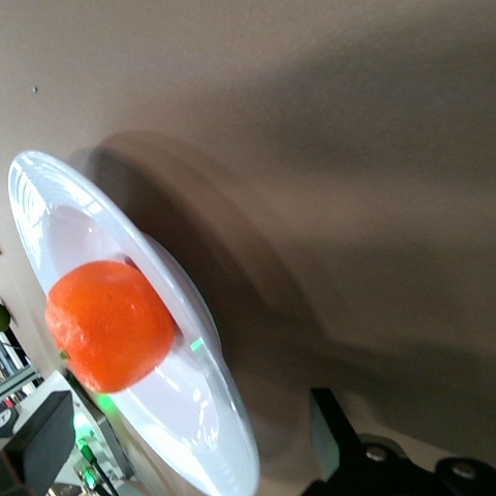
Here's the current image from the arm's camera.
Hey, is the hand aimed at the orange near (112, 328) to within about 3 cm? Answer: no
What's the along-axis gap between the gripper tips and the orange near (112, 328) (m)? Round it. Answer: about 0.03 m
